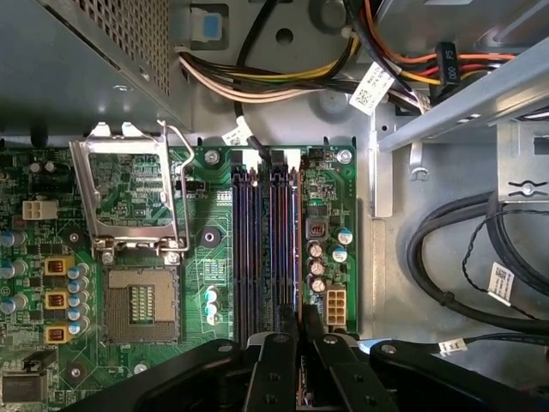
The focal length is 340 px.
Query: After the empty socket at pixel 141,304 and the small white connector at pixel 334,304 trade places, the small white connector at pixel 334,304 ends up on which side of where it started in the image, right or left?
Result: left
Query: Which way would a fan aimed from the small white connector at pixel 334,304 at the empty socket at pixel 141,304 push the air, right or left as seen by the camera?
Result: left
